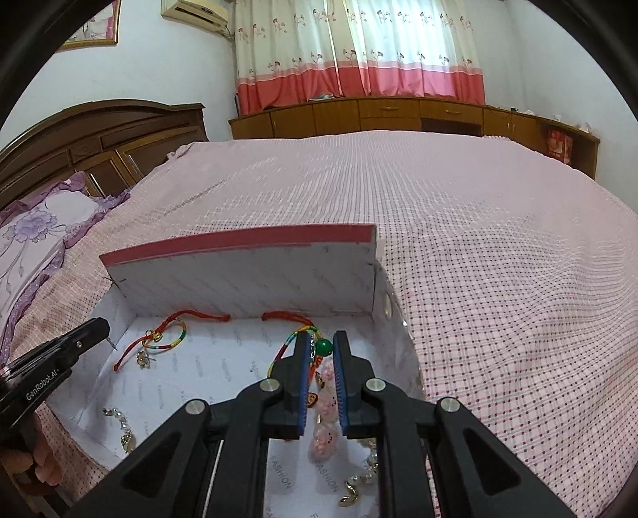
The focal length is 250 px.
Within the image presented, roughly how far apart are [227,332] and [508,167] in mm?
712

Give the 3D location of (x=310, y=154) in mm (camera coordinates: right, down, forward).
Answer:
(-31, -381, 694)

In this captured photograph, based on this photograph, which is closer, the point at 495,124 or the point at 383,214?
the point at 383,214

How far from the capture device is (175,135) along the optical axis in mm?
1093

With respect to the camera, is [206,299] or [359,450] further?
[206,299]

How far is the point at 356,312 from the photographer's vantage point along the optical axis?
194 millimetres

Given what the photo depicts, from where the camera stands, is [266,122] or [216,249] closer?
[216,249]

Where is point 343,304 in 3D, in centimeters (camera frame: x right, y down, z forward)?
(1.8, 2.2, 19.1)

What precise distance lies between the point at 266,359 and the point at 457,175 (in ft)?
1.584

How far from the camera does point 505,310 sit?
0.156 meters

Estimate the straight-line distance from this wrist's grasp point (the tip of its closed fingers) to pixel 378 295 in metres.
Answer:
0.060

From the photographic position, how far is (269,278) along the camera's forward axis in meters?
0.181

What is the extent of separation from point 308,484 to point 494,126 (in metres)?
2.442

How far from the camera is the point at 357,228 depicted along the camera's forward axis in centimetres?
14.2

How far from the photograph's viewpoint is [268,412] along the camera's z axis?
0.228ft

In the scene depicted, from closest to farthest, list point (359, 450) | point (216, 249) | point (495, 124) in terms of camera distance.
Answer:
point (359, 450) → point (216, 249) → point (495, 124)

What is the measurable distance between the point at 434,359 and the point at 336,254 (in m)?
0.098

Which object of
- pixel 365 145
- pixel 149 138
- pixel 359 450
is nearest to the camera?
pixel 359 450

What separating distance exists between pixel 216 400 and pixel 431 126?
226.7cm

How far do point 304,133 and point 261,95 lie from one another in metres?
0.616

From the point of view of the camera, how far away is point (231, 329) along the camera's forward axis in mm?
202

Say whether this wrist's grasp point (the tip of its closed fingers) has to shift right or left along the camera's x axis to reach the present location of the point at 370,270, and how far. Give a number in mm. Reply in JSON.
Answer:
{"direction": "right", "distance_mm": 33}

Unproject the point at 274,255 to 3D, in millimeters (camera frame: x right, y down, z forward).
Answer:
(-31, -15, 165)

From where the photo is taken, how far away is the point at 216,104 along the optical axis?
1570 millimetres

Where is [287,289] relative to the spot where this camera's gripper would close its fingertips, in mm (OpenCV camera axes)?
(-26, -26, 58)

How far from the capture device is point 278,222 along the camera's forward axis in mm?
336

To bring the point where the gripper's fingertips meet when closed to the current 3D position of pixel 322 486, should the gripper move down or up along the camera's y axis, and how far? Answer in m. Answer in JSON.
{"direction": "down", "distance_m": 0.077}
